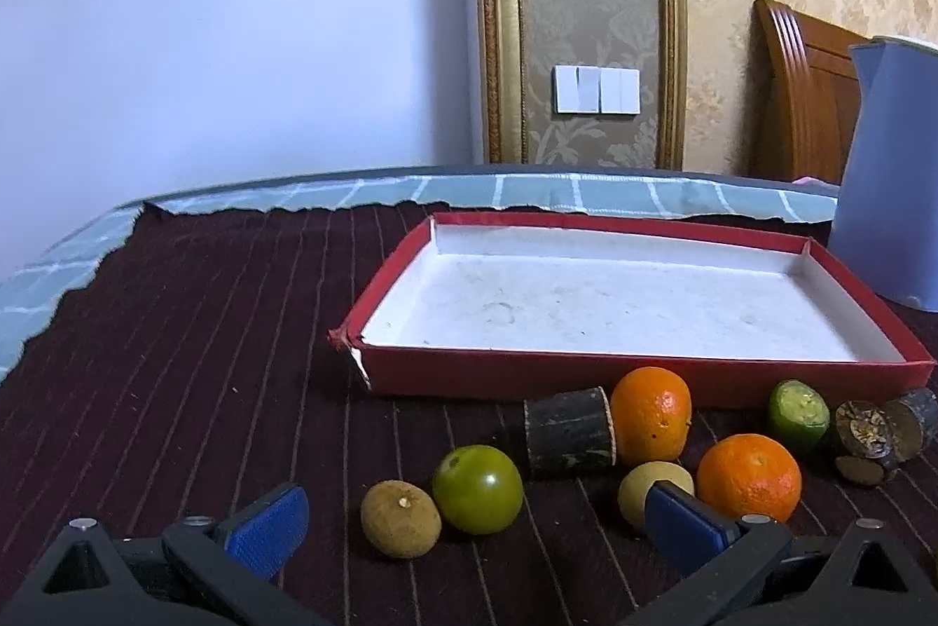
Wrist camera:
open gripper how much for the brown longan located at (401, 519)? Reply in plain English.
Answer:
The estimated width of the brown longan located at (401, 519) is 1.2 in.
Which of the cut green fruit located at (798, 414) and the brown longan located at (401, 519) is at the greater distance from the camera? Reply in plain English.
Answer:
As for the cut green fruit located at (798, 414) and the brown longan located at (401, 519), the farther away is the cut green fruit.
distance camera the green round fruit located at (478, 489)
Reply in plain English.
Answer:
From the lens, the green round fruit located at (478, 489) is about 7.1 in away.
